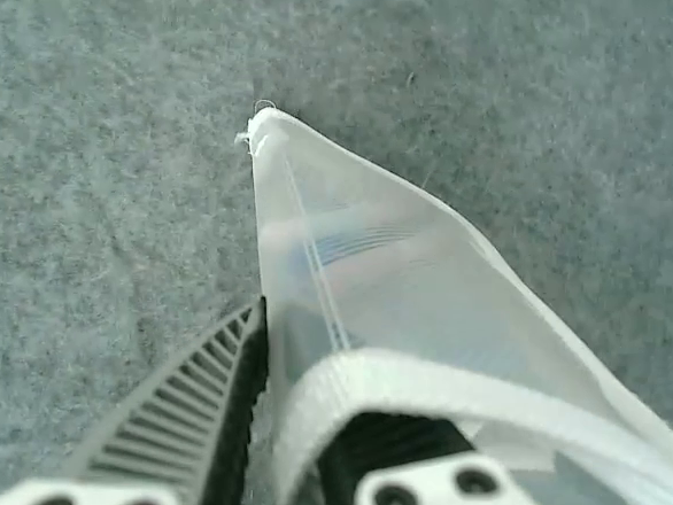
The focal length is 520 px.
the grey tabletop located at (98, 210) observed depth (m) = 0.26
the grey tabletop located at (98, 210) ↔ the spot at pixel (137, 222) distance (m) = 0.02
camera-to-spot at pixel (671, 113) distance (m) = 0.37
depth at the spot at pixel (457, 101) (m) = 0.32
